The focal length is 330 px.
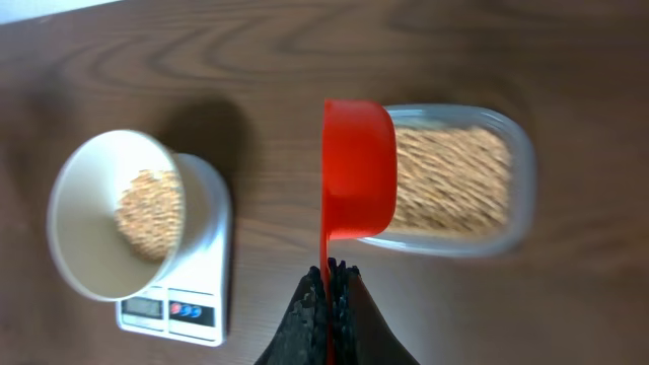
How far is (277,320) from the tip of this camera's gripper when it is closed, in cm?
30.6

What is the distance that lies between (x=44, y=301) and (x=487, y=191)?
60.4 centimetres

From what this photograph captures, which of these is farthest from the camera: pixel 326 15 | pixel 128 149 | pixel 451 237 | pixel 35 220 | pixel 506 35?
pixel 35 220

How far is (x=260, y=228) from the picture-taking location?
15.20 inches

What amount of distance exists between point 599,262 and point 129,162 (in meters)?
0.487

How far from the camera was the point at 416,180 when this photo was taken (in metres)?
0.285

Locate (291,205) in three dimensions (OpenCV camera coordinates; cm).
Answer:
(-3.4, 2.8, 37.7)

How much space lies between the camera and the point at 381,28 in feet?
1.203

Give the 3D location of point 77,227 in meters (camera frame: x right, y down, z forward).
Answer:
(-0.270, 0.052, 0.361)

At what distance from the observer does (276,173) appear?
38.7cm

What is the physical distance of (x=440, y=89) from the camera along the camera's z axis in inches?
13.45

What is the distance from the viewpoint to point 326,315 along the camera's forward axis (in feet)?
0.225

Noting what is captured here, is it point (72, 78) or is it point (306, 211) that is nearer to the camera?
point (306, 211)

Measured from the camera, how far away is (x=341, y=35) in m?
0.380

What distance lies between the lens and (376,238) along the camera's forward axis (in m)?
0.280

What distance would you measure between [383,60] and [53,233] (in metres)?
0.399

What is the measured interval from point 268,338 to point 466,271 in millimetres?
227

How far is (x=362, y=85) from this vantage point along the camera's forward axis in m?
0.367

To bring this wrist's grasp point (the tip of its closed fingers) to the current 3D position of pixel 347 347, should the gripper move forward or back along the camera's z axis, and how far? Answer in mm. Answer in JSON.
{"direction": "back", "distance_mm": 36}

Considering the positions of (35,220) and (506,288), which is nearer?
(506,288)

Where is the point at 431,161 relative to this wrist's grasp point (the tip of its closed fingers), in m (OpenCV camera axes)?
(0.096, -0.051, 0.190)

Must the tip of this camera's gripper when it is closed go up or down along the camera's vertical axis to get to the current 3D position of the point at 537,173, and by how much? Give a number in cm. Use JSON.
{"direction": "up", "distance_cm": 4.1}

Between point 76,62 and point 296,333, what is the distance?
24.34 inches

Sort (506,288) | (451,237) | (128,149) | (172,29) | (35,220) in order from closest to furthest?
(451,237)
(506,288)
(128,149)
(172,29)
(35,220)

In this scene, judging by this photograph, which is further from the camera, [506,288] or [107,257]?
[107,257]

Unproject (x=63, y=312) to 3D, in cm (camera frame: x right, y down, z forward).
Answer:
(-36.8, 18.9, 46.4)

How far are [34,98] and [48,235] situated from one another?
0.737 ft
